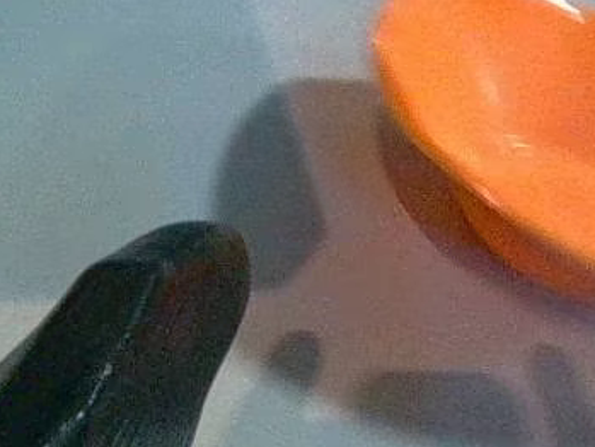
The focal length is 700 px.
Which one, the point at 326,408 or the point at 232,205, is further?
the point at 232,205

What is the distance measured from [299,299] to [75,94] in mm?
129

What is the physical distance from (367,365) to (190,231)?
12.0 cm

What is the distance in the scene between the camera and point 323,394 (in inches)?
7.61

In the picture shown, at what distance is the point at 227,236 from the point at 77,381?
3.9 cm

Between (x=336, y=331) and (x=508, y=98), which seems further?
(x=508, y=98)

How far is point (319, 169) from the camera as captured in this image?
0.876ft

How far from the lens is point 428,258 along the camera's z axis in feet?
0.783

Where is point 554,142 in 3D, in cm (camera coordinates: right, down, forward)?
(11.3, -3.5, 29.1)

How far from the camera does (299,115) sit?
29.3cm

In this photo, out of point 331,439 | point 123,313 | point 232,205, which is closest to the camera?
point 123,313

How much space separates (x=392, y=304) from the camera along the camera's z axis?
0.222m

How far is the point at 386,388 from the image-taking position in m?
0.198

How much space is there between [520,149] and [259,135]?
0.110 meters

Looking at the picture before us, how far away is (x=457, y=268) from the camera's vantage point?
0.237 m

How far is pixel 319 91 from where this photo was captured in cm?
30.9

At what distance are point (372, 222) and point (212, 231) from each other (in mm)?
156

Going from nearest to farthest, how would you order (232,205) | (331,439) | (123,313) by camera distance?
(123,313) < (331,439) < (232,205)

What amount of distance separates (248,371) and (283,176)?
0.289 ft

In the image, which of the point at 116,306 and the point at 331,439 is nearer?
the point at 116,306

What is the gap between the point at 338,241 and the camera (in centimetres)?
24.0

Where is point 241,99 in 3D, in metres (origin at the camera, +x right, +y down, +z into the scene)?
(-0.023, -0.052, 0.295)

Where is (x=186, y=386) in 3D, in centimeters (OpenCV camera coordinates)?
(-1.3, 1.9, 8.7)
